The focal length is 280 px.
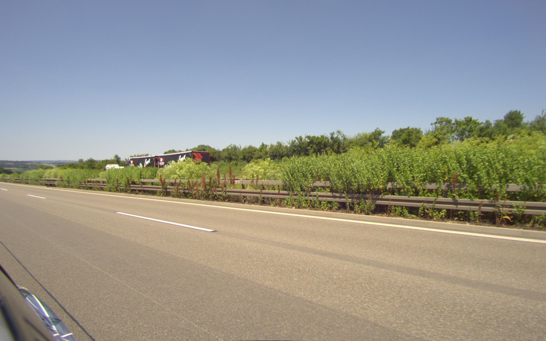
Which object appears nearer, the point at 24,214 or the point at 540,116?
the point at 24,214

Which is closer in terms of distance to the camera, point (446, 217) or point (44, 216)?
point (446, 217)

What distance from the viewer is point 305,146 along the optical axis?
4254 centimetres

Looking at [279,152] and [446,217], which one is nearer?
[446,217]

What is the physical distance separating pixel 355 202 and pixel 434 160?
8.92 ft

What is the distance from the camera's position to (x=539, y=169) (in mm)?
6937

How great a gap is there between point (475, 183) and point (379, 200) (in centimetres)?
267

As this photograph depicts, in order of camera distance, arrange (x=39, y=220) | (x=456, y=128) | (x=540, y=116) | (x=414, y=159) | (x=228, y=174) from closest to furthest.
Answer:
(x=414, y=159) → (x=39, y=220) → (x=228, y=174) → (x=540, y=116) → (x=456, y=128)

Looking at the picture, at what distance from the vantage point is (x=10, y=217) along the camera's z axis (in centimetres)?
1023

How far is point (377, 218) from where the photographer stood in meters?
8.84

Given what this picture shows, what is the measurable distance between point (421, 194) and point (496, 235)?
2200 millimetres

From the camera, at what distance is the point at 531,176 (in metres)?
7.05

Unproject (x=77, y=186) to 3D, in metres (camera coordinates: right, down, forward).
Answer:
(-19.65, 1.69, 29.11)

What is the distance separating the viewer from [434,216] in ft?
28.6

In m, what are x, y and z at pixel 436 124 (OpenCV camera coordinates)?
(18.85, -4.96, 31.94)

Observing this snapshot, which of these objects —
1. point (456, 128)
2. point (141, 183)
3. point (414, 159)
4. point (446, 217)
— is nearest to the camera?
point (446, 217)

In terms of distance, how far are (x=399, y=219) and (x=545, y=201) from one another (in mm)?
3309

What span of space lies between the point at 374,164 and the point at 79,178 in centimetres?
3016

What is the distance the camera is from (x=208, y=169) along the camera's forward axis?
54.9ft

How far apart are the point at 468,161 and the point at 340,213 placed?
13.2ft

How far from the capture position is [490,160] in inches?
304

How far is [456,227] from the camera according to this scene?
7.52 meters

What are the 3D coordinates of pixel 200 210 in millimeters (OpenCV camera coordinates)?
(-2935, 1714, 12109)
